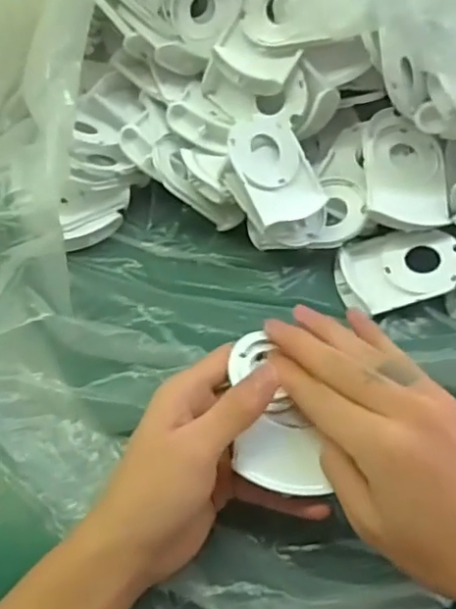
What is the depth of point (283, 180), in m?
0.406
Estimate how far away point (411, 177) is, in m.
0.413
